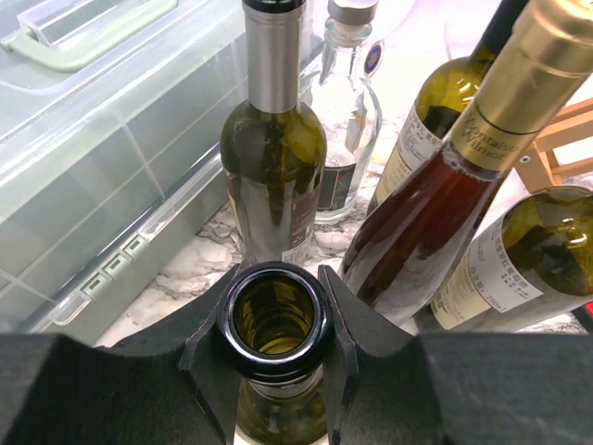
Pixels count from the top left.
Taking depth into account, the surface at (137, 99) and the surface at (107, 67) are 2.9 cm apart.
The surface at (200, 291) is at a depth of 38.4 cm.
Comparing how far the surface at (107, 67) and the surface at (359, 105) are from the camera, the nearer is the surface at (107, 67).
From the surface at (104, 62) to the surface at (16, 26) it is 7.5 cm.
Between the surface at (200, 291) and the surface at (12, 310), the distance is 17.2 cm.
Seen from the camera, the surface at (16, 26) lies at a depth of 25.0 cm.
